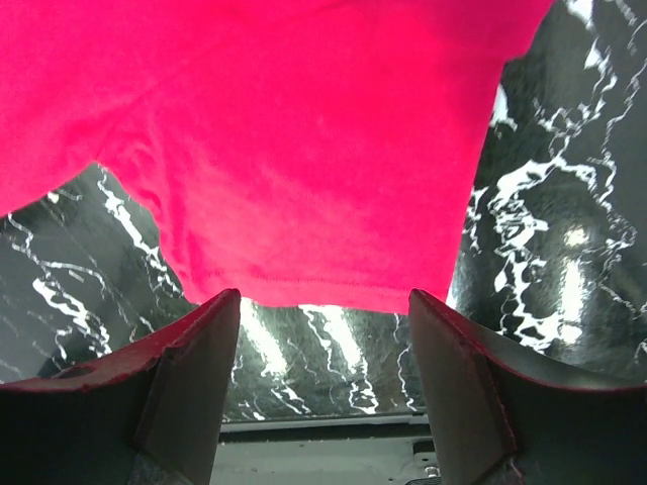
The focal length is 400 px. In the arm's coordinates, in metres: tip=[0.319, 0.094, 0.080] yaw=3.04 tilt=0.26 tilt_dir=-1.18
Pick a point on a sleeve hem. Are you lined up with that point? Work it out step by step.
Sleeve hem: at (324, 293)
Spot straight below the gripper: (340, 203)
Error right in the image ≈ -0.009 m
Error up in the image ≈ -0.066 m
Image right, in the arm's axes = (cos(yaw), sin(yaw)) = (cos(3.04), sin(3.04)) = (-0.995, 0.101)
Image up, in the arm's axes = (-sin(yaw), cos(yaw)) = (-0.101, -0.995)
Move = error right × image right + error up × image up = -0.009 × (-0.995, 0.101) + (-0.066) × (-0.101, -0.995) = (0.016, 0.065) m
New position = tip + move = (0.319, 0.094) + (0.016, 0.065) = (0.335, 0.159) m
Distance to move = √(0.016² + 0.065²) = 0.067 m
Lined up (within 0.02 m)? 0.067 ≥ 0.02, so no
